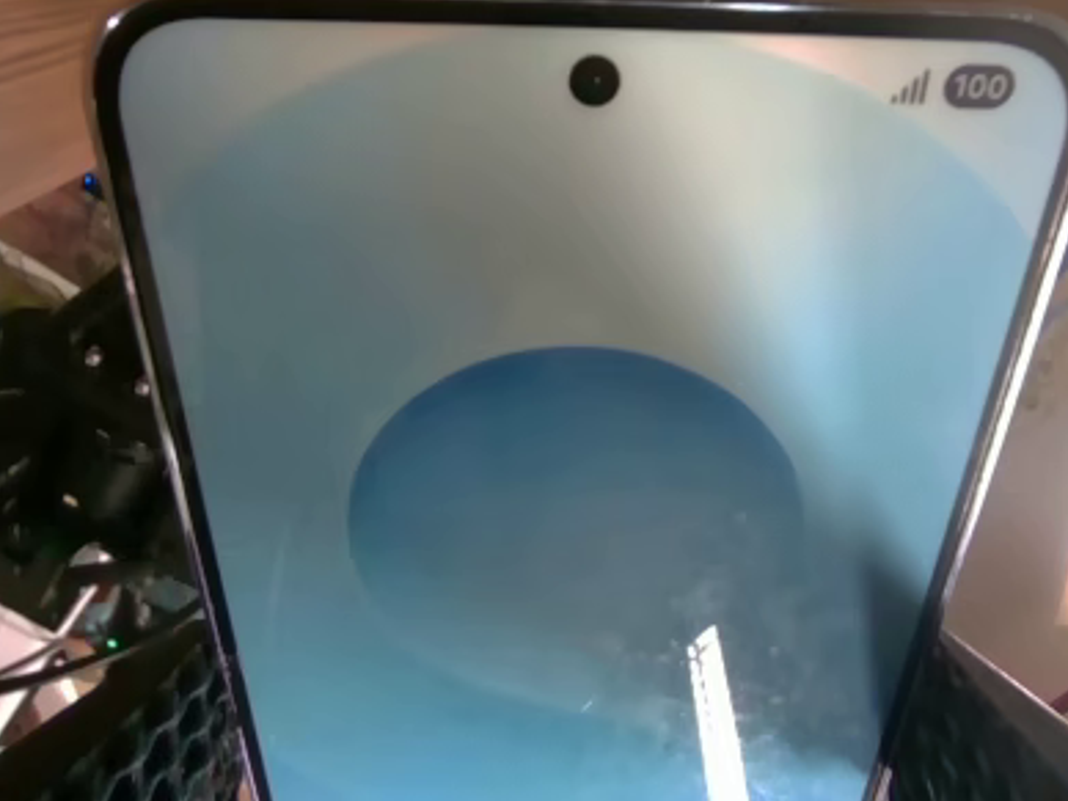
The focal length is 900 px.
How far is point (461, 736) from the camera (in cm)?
9.1
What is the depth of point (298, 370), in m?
0.073
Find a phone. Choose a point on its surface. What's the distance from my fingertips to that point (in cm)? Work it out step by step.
Where the fingertips would meet: at (561, 668), depth ≈ 9.5 cm
Phone: at (590, 257), depth ≈ 6.8 cm
Forward = object depth − fingertip depth = 6.8 − 9.5 = -2.7 cm
Right of the fingertips ≈ 0.2 cm
Down from the fingertips ≈ -4.1 cm
Total distance = √(forward² + right² + down²) = √((-2.7)² + 0.2² + (-4.1)²) = 4.9 cm
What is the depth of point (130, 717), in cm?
7.0
